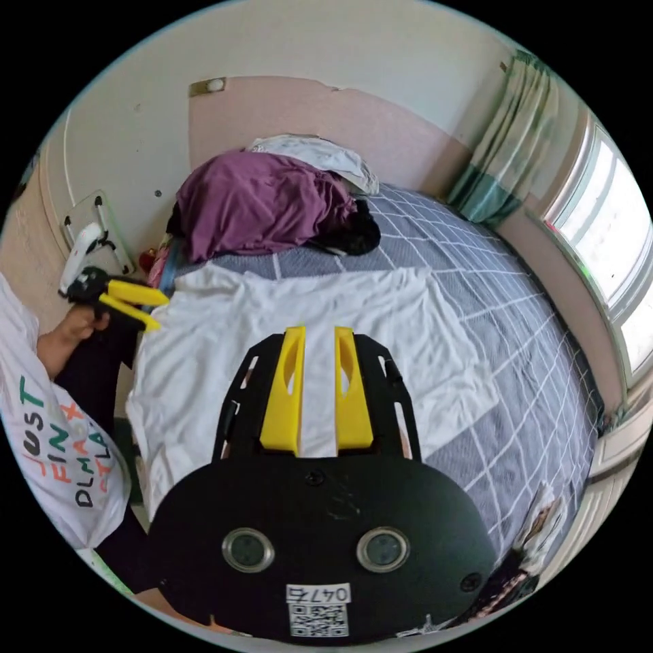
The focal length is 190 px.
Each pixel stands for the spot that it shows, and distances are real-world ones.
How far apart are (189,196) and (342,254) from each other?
455 millimetres

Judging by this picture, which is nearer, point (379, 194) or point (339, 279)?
point (339, 279)

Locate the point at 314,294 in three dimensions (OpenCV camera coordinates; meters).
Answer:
(-0.030, -0.081, 0.413)

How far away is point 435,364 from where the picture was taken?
39.3cm

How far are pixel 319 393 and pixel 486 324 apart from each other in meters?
0.593

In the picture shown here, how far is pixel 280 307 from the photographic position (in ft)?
1.233

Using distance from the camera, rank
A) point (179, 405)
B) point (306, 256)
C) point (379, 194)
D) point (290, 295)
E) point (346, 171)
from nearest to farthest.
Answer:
point (179, 405) < point (290, 295) < point (306, 256) < point (346, 171) < point (379, 194)

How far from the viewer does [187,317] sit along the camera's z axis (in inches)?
12.32

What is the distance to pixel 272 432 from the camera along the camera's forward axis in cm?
6.1

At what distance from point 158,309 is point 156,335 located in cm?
5.8

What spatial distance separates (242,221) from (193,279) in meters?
0.184

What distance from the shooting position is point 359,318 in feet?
1.343

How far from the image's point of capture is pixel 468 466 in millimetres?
286

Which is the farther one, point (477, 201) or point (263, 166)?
point (477, 201)

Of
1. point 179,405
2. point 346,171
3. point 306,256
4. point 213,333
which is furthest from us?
point 346,171

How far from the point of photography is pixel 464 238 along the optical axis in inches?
34.56

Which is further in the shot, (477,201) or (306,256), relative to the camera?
(477,201)

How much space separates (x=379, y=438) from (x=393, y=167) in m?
1.609

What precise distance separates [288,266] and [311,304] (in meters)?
0.129

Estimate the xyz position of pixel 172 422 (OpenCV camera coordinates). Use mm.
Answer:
(-253, 147, 227)

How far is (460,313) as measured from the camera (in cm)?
50.3

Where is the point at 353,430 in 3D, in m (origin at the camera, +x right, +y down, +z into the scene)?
(0.009, 0.035, 0.063)

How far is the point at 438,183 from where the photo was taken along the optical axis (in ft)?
3.822
